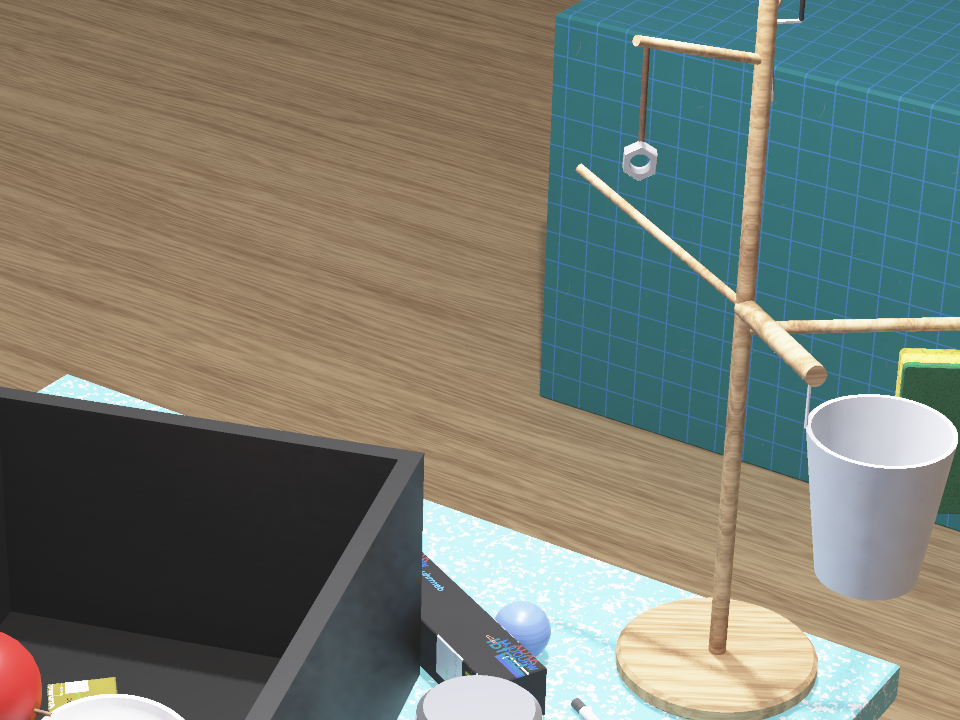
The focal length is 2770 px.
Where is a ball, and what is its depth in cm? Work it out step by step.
Location: (526, 625)
Edges: (507, 604), (547, 642)
Size in the image = √((547 - 507)² + (642 - 604)²) = 55 px
True size ≈ 3.7 cm
Distance from the camera = focal length × true size / size in the image = 2770 × 3.7 / 55 = 186.3 cm
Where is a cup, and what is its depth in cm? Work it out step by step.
Location: (875, 501)
Edges: (836, 592), (892, 396)
Size in the image = √((892 - 836)² + (592 - 396)²) = 204 px
True size ≈ 12.5 cm
Distance from the camera = focal length × true size / size in the image = 2770 × 12.5 / 204 = 169.7 cm
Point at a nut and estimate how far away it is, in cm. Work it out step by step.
Location: (640, 171)
Edges: (640, 142), (640, 179)
Size in the image = 179 - 142 = 37 px
True size ≈ 2.3 cm
Distance from the camera = focal length × true size / size in the image = 2770 × 2.3 / 37 = 172.2 cm
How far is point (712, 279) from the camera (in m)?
1.734
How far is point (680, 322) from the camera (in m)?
3.361
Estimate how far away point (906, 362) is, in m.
1.724
